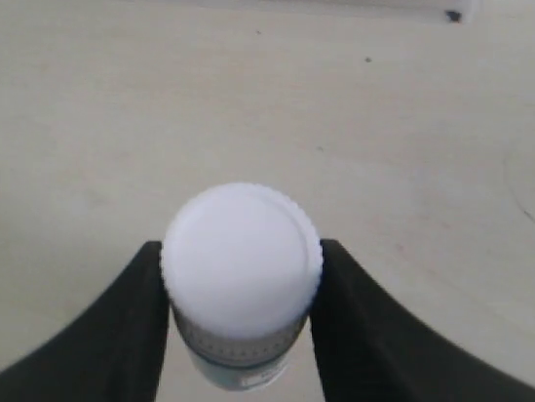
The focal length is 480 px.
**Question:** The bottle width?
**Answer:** 1.2 inches

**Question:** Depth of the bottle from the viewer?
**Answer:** 3.8 inches

